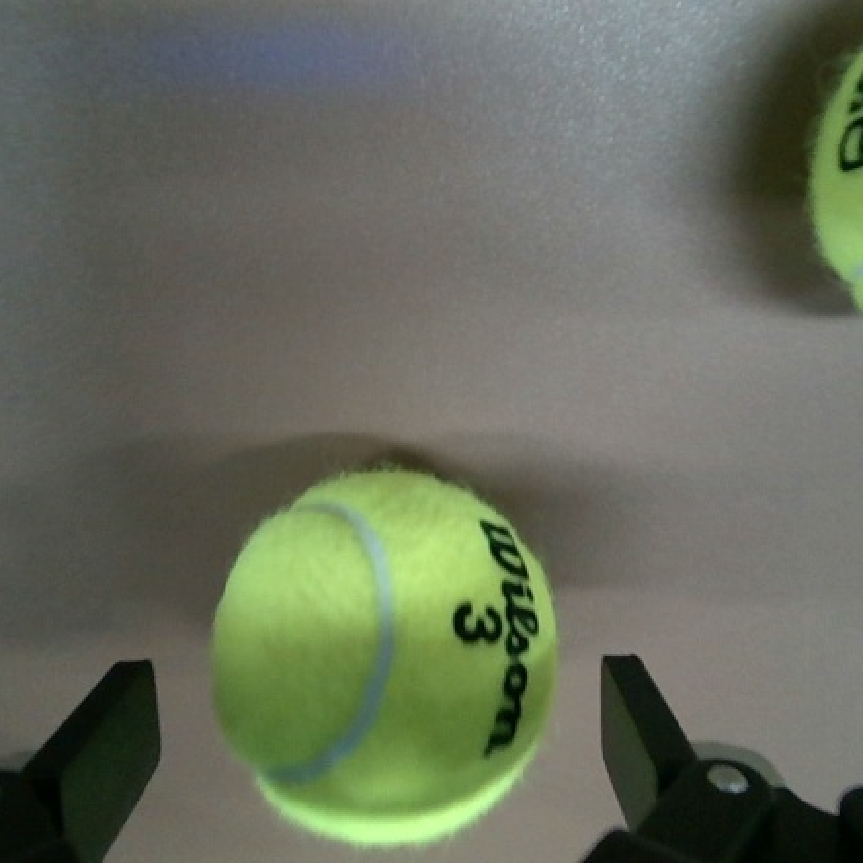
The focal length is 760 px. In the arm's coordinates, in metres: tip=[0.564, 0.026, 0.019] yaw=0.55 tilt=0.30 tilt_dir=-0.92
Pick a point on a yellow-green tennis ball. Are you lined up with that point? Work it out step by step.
Yellow-green tennis ball: at (381, 657)
Going straight down, the gripper lands at: (380, 672)
Offset right in the picture: about 0.001 m
Offset up in the picture: about 0.034 m
Picture right, in the arm's axes = (cos(yaw), sin(yaw)) = (cos(0.55), sin(0.55)) = (0.853, 0.523)
Picture up, in the arm's axes = (-sin(yaw), cos(yaw)) = (-0.523, 0.853)
Move = offset right * picture right + offset up * picture up = 0.001 * (0.853, 0.523) + 0.034 * (-0.523, 0.853) = (-0.017, 0.030) m
Goal = tip + move = (0.564, 0.026) + (-0.017, 0.030) = (0.547, 0.056) m
Length of the move = sqrt((-0.017)^2 + 0.030^2) = 0.034 m
Lined up (within 0.02 m)? 0.034 >= 0.02, so no
